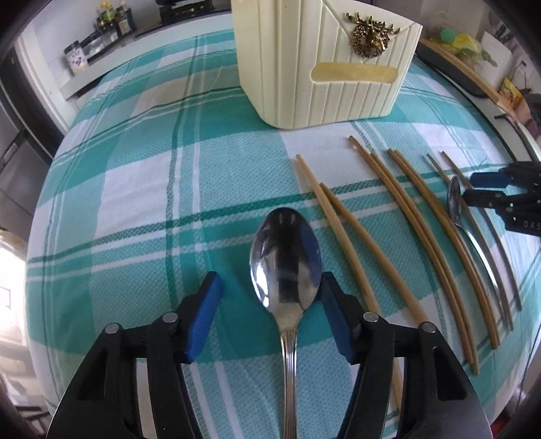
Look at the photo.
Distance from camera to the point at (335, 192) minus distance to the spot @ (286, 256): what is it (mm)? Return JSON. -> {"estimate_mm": 45}
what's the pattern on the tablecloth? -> it has a plaid pattern of teal and white stripes.
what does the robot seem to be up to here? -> it looks like it's sorting the utensils on the table, maybe to put them in the holder.
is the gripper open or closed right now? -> it's open
